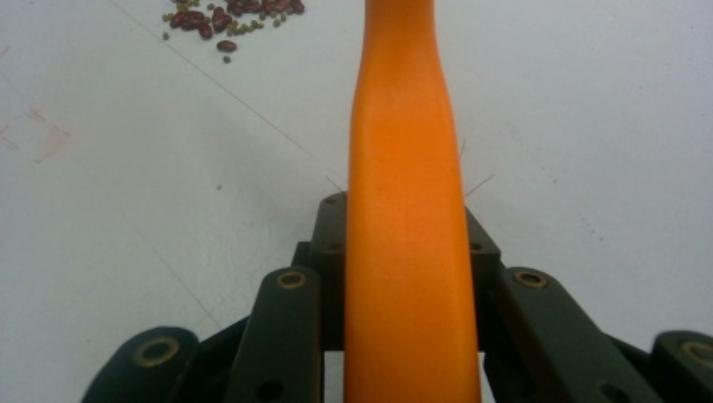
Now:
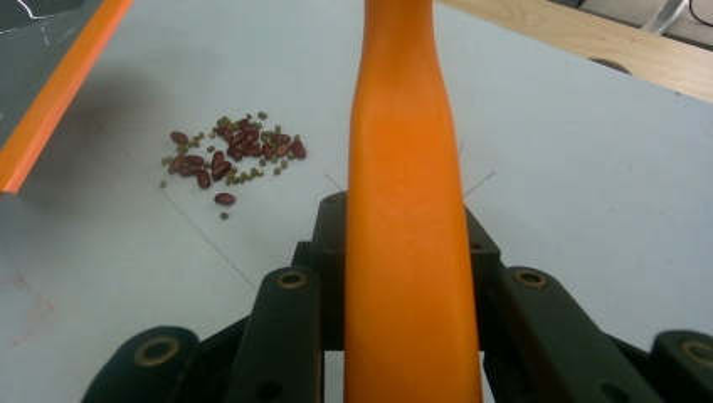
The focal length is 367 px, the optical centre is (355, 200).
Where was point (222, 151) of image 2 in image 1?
[222, 7]
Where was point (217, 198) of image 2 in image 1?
[220, 46]
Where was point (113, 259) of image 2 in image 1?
[122, 96]
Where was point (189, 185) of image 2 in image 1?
[191, 37]
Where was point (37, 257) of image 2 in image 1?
[49, 97]
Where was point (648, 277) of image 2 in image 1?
[620, 100]
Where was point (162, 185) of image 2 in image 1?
[164, 37]
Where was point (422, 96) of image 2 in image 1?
moved
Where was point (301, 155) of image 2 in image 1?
[300, 10]
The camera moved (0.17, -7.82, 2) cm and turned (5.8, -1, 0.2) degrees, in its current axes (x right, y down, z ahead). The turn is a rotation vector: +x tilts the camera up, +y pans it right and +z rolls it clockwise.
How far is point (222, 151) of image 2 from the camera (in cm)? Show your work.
Match in image 1: (222, 7)
Lens distortion: small
With the camera's turn undone = (222, 7) rotated by (-5.8, 1, -0.2) degrees = (235, 54)
Disparity in y = 54 - 151 = -97 px
Pixels from centre = 54 - 200 = -146 px
Depth = (focal length · move down - pixels from centre · move ahead) / disparity = (367 · (-7.82) - (-146) · 2) / (-97) = (-2869.94 - (-292)) / (-97) = -2577.94 / (-97) = 26.6 cm
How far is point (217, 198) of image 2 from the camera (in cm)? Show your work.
Match in image 1: (220, 46)
Lens distortion: small
With the camera's turn undone = (220, 46) rotated by (-5.8, 1, -0.2) degrees = (231, 89)
Disparity in y = 89 - 198 = -109 px
Pixels from centre = 89 - 200 = -111 px
Depth = (focal length · move down - pixels from centre · move ahead) / disparity = (367 · (-7.82) - (-111) · 2) / (-109) = (-2869.94 - (-222)) / (-109) = -2647.94 / (-109) = 24.3 cm
